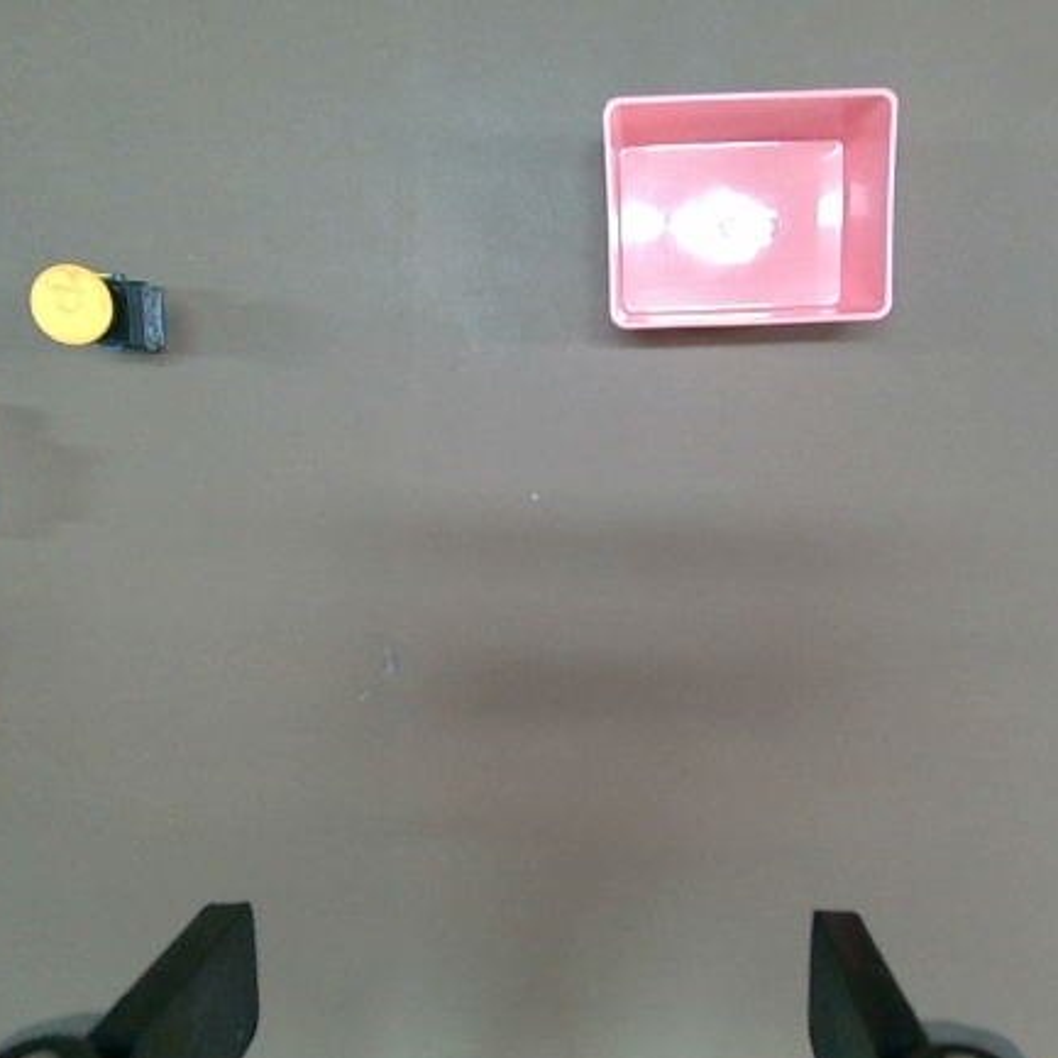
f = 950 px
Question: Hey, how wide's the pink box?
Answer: 15.2 centimeters.

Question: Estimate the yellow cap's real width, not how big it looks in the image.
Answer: 4.0 centimeters.

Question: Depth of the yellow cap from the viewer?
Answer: 46.6 centimeters.

